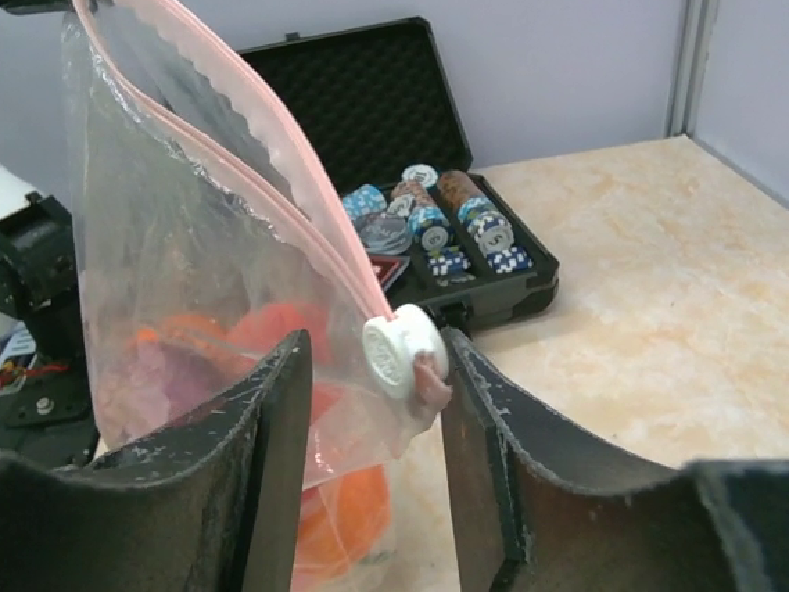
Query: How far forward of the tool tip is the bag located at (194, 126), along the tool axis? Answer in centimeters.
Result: About 7.3 cm, forward only.
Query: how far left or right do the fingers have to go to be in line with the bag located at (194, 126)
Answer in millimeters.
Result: Around 58 mm to the left.
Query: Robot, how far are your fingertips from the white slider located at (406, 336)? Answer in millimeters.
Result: About 12 mm from the white slider located at (406, 336).
